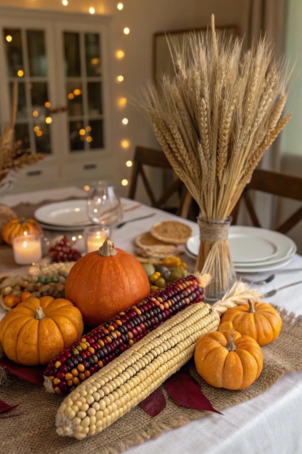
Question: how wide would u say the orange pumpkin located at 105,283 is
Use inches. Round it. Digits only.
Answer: 4

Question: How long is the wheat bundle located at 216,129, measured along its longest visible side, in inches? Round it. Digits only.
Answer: 16

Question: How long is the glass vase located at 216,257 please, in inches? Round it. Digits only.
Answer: 5

